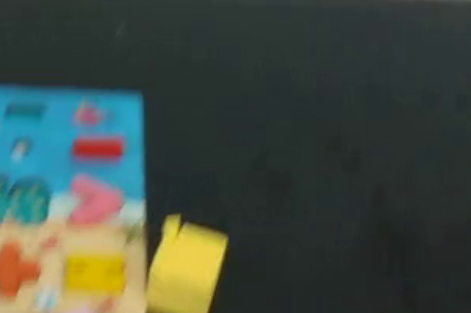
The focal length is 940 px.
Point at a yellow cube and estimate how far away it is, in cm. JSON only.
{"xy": [186, 263], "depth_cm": 49.8}
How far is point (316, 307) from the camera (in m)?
0.518
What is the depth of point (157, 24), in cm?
69.7
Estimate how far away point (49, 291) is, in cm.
51.5
